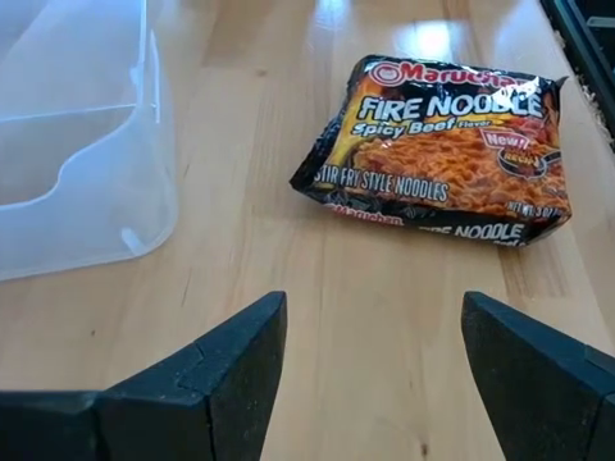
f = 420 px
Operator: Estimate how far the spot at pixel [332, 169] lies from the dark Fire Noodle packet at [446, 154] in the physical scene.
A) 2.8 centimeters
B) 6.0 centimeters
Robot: B) 6.0 centimeters
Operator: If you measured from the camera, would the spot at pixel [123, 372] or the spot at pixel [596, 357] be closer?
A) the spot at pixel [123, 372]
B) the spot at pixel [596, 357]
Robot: B) the spot at pixel [596, 357]
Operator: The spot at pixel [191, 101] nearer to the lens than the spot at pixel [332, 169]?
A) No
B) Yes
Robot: A) No
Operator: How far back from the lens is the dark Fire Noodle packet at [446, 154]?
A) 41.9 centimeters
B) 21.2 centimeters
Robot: B) 21.2 centimeters
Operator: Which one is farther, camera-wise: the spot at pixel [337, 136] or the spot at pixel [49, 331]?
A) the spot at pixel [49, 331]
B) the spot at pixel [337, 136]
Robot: B) the spot at pixel [337, 136]
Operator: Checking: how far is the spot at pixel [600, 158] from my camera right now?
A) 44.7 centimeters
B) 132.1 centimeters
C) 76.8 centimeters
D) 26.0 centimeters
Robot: D) 26.0 centimeters
